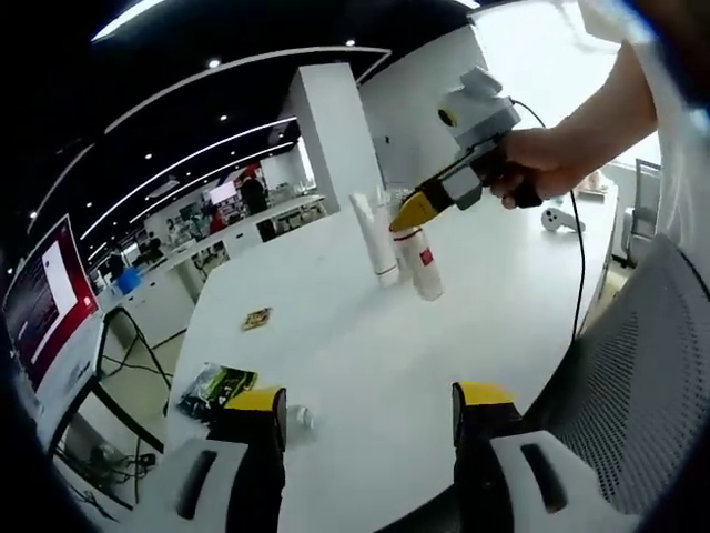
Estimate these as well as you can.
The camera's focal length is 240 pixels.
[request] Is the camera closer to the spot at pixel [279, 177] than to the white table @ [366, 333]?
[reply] no
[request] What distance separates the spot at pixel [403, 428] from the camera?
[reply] It's 19.3 centimetres away.
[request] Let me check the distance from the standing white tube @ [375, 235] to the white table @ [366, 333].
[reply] My estimate is 15.6 centimetres.
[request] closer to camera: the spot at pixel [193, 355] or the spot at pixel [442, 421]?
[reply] The spot at pixel [442, 421], I think.
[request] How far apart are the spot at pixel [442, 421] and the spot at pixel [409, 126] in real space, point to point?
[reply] approx 333.5 centimetres
